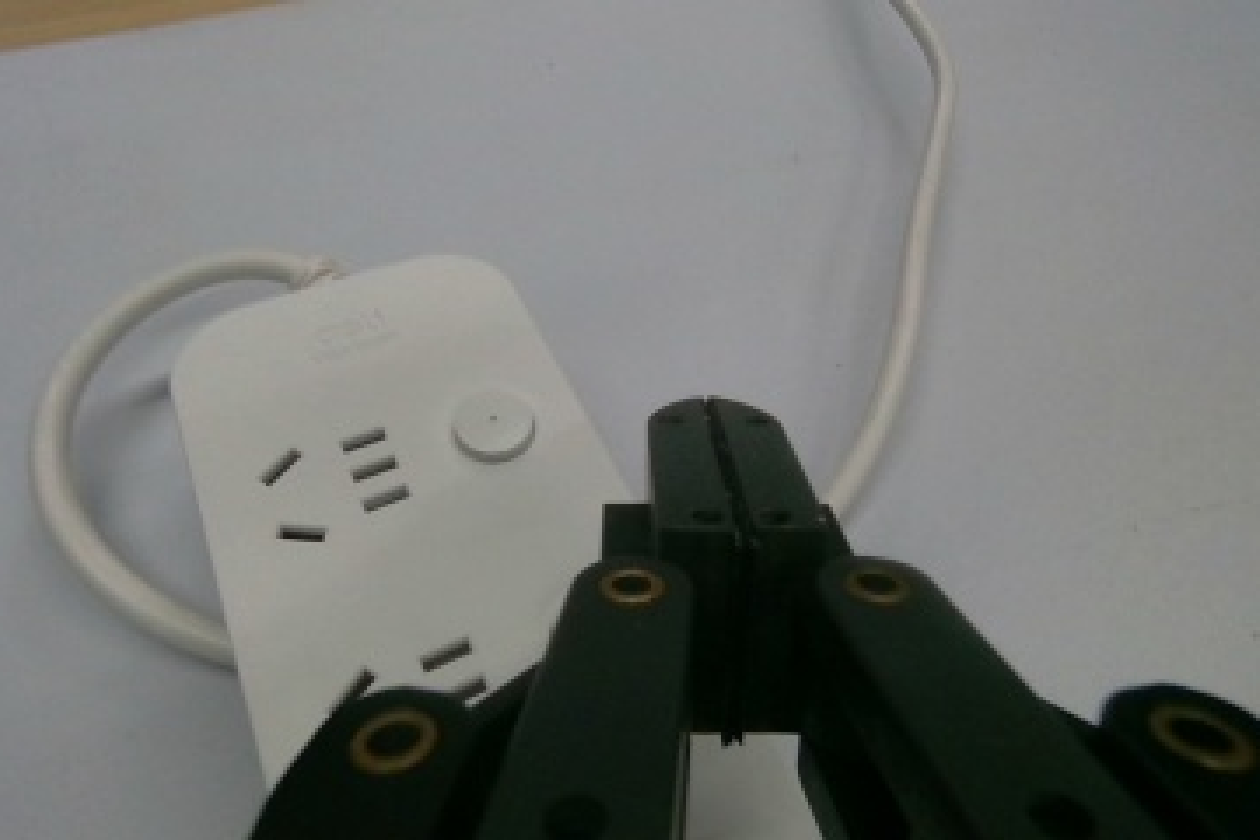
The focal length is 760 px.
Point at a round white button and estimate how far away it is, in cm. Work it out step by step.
Location: (495, 414)
Edges: (456, 427), (533, 427)
Size in pixels = 533 - 456 = 77 px
True size: about 1.4 cm
Depth = focal length * true size / size in pixels = 760 * 1.4 / 77 = 13.8 cm
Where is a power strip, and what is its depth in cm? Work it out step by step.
Location: (407, 481)
Edges: (213, 558), (599, 441)
Size in pixels = sqrt((599 - 213)^2 + (558 - 441)^2) = 403 px
True size: about 6.6 cm
Depth = focal length * true size / size in pixels = 760 * 6.6 / 403 = 12.4 cm
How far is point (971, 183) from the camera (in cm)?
26.3
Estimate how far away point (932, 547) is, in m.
0.176
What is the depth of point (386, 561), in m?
0.123
